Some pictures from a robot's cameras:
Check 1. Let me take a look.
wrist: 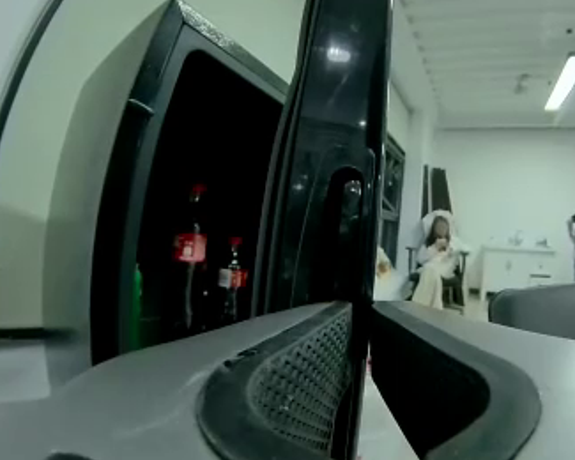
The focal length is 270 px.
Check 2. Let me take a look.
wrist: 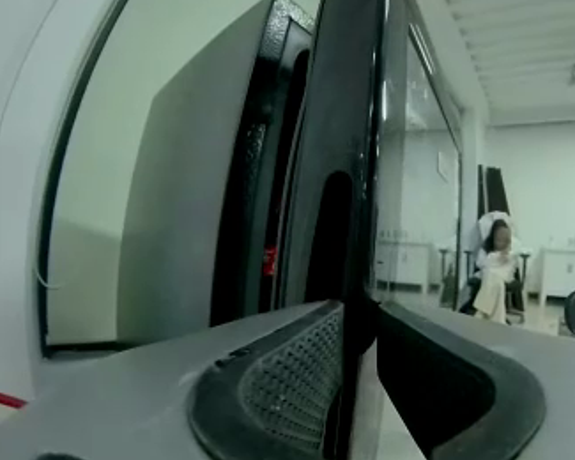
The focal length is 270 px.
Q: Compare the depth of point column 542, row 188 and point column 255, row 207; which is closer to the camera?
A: point column 255, row 207
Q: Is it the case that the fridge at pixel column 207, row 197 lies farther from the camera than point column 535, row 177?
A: Nope
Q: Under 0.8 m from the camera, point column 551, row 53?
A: Nope
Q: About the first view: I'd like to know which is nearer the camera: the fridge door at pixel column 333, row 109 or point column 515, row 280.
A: fridge door at pixel column 333, row 109
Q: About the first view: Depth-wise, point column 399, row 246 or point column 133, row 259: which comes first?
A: point column 133, row 259
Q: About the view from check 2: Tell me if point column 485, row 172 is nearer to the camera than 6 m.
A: Yep
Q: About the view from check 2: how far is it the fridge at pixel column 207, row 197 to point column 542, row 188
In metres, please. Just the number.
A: 4.52
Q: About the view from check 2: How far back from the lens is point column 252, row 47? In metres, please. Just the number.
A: 0.17
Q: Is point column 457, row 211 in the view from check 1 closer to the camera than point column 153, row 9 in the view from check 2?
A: Nope
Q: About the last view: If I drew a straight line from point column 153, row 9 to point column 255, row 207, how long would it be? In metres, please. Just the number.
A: 0.90
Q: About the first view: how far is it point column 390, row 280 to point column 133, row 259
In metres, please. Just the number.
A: 2.99
